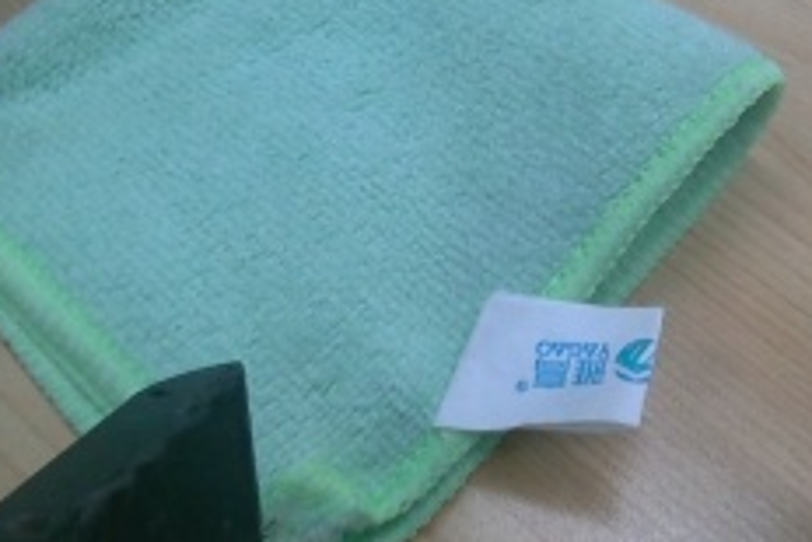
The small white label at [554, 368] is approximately 0.8 inches in width.
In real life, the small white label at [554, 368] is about 1.2 inches long.
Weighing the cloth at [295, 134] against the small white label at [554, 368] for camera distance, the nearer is the small white label.
